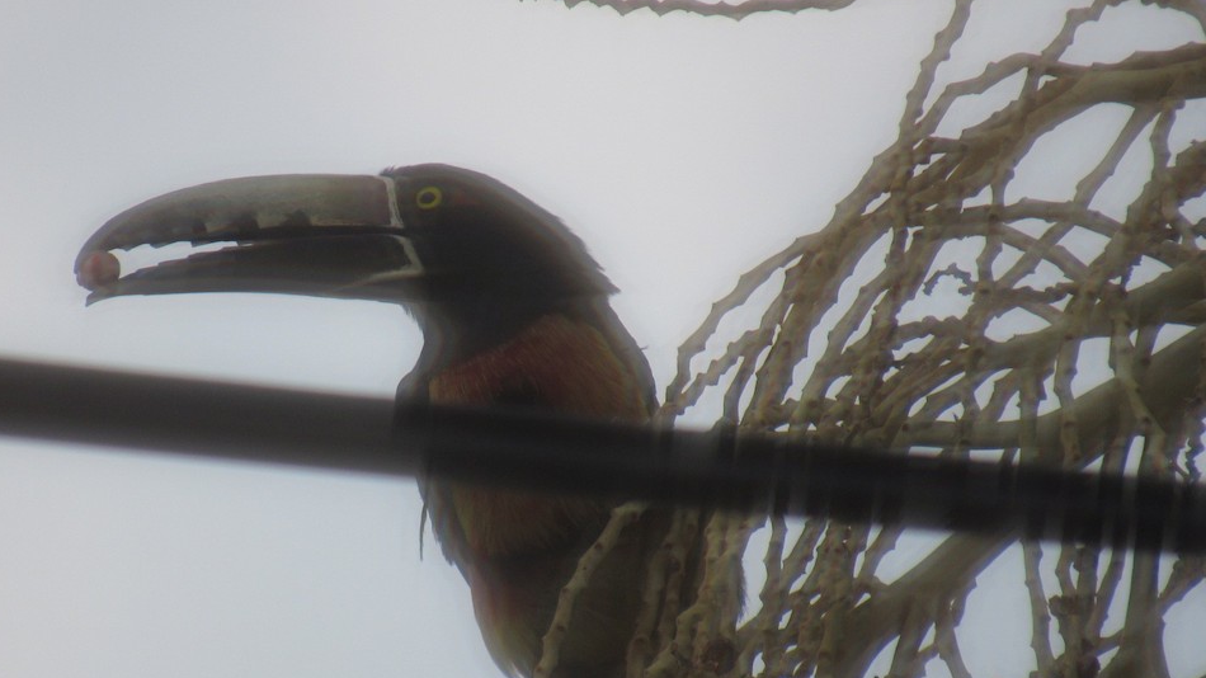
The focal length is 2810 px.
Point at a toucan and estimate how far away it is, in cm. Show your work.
Position in the image: (474, 352)
Edges: (286, 178), (637, 603)
Span in pixels = √((637 - 286)² + (603 - 178)²) = 551 px
Actual span ≈ 18.5 cm
Depth = focal length × actual span / span in pixels = 2810 × 18.5 / 551 = 94.3 cm
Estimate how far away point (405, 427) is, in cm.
52.9
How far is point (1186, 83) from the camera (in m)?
0.640
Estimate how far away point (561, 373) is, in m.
0.892
